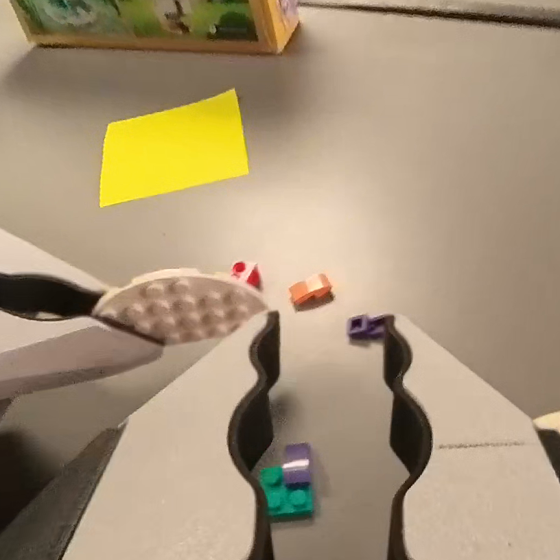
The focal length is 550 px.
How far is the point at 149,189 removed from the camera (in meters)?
0.30

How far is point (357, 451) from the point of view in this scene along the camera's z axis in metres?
0.17

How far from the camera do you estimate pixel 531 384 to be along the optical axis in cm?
17.8

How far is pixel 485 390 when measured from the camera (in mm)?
98

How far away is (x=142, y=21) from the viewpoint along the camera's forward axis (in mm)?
398

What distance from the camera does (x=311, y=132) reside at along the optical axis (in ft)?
1.02

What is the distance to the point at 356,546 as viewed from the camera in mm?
153

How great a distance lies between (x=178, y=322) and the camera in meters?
0.18

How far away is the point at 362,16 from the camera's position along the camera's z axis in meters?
0.39
